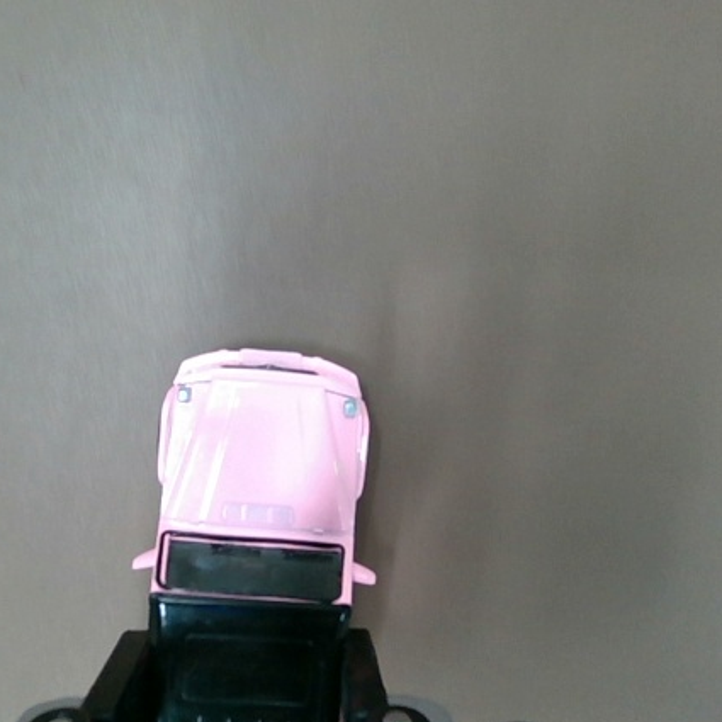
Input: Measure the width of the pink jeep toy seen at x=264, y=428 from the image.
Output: 0.046 m
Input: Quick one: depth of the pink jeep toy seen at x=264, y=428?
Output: 0.146 m
